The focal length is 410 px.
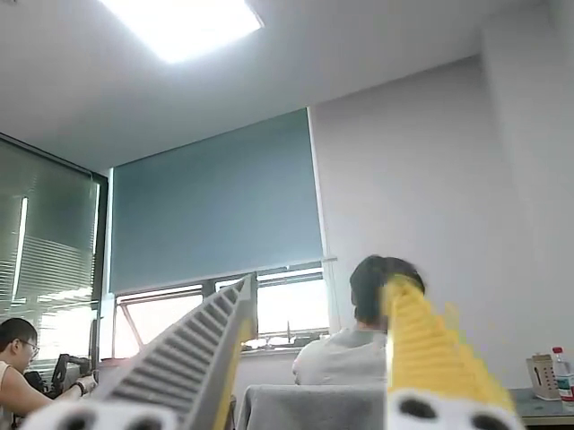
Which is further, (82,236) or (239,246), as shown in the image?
(82,236)

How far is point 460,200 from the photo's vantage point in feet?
7.425

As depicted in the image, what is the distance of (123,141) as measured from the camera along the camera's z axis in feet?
9.775

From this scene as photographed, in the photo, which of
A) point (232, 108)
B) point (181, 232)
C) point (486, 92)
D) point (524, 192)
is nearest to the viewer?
point (524, 192)

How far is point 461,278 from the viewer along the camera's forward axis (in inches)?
85.61

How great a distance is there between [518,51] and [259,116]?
152.9 centimetres

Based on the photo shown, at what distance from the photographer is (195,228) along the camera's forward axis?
9.817ft

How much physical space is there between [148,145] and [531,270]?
2577 mm

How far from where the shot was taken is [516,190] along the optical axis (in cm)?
214.3

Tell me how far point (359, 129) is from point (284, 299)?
1.195 metres

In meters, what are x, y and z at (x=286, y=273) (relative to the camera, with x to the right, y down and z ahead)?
(0.059, 0.414, 2.641)

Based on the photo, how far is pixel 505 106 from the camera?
205.2cm

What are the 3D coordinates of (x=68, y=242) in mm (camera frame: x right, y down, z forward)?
(-1571, 244, 3085)

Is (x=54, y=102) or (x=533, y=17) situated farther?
(x=54, y=102)

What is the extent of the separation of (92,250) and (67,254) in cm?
20.2

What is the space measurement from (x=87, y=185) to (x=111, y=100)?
1087 millimetres

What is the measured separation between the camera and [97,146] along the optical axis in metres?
3.025

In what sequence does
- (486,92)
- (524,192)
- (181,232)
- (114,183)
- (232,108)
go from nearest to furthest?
(524,192), (486,92), (232,108), (181,232), (114,183)

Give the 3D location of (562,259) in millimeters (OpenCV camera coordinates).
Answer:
(1275, 221, 1827)

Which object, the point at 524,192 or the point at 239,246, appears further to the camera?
the point at 239,246

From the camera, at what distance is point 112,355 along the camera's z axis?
308.2cm

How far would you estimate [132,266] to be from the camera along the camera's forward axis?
316.7 centimetres

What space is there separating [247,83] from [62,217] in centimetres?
178.2
